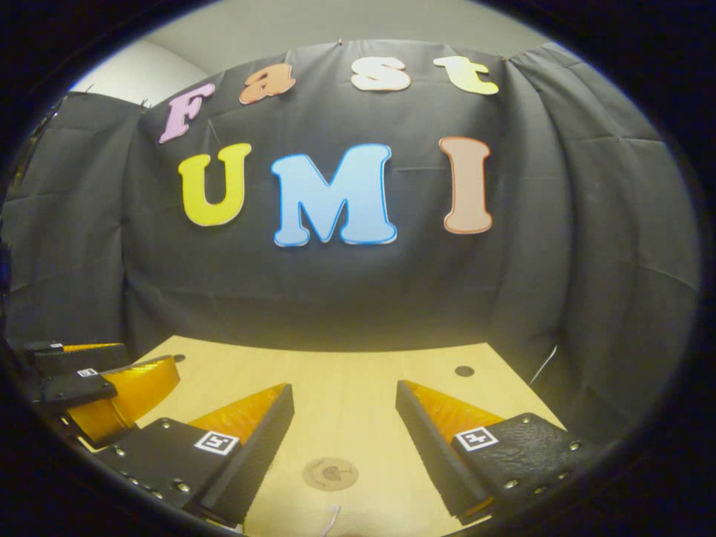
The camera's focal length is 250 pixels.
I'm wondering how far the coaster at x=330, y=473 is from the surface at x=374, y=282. About 51.5 cm.
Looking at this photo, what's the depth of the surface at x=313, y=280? About 66.9 cm.
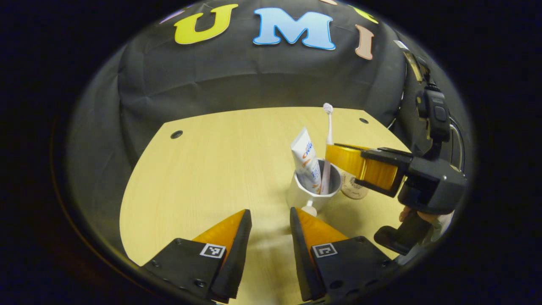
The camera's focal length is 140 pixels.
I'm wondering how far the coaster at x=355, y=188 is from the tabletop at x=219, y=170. About 34.1 cm.
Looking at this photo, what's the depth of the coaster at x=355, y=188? About 27.1 cm.
